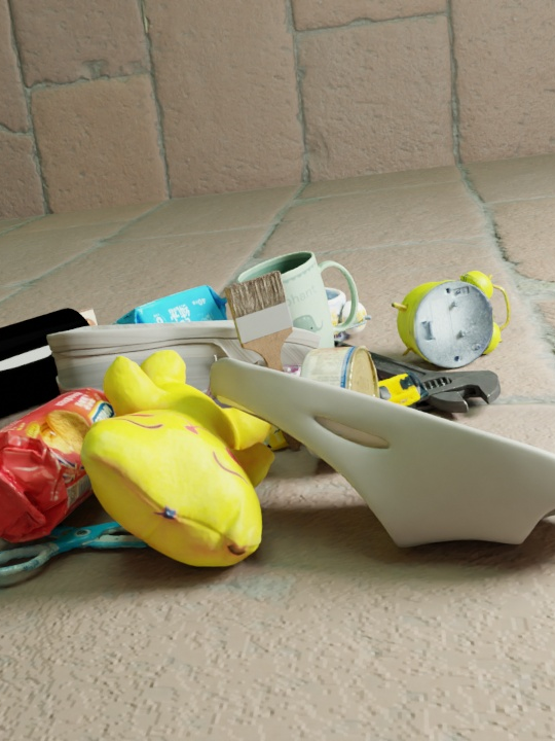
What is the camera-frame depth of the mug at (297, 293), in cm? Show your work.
Edge pixels: (265, 260), (352, 327)
Actual span parallel to the image plane ≈ 11.2 cm
Span in the image = √((352 − 265)² + (327 − 260)²) = 110 px
Focal length ≈ 940 px
Distance = focal length × actual span ÷ span in the image = 940 × 11.2 ÷ 110 = 95.7 cm
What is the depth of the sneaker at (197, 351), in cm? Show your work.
Edge pixels: (52, 356), (318, 346)
Actual span parallel to the image plane ≈ 23.1 cm
Span in the image = √((318 − 52)² + (356 − 346)²) = 266 px
Distance = focal length × actual span ÷ span in the image = 940 × 23.1 ÷ 266 = 81.6 cm
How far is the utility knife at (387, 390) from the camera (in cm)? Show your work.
Edge pixels: (265, 441), (421, 388)
Actual span parallel to the image plane ≈ 13.4 cm
Span in the image = √((421 − 265)² + (441 − 388)²) = 165 px
Distance = focal length × actual span ÷ span in the image = 940 × 13.4 ÷ 165 = 76.3 cm
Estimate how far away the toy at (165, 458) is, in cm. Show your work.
Edge pixels: (177, 353), (177, 561)
Actual span parallel to the image plane ≈ 14.2 cm
Span in the image = 561 − 353 = 208 px
Distance = focal length × actual span ÷ span in the image = 940 × 14.2 ÷ 208 = 64.2 cm
